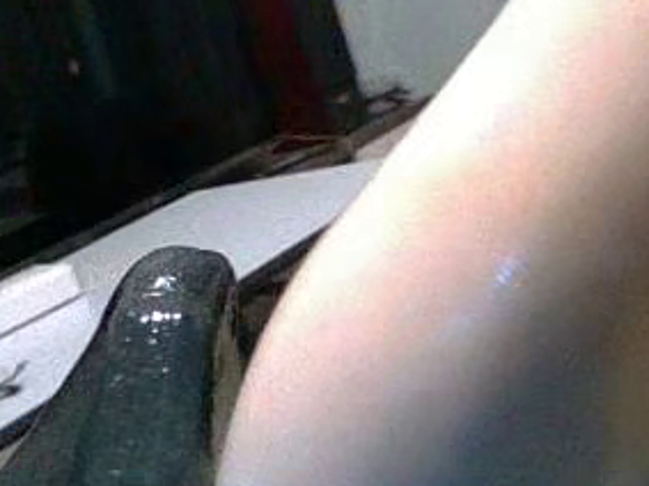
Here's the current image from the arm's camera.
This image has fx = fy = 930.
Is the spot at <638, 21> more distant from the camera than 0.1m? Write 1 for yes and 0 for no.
0
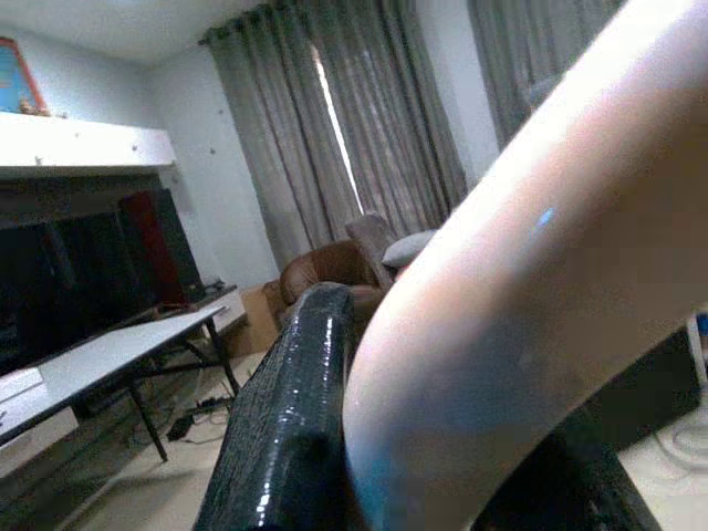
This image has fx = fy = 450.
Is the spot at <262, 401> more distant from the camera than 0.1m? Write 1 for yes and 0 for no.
0
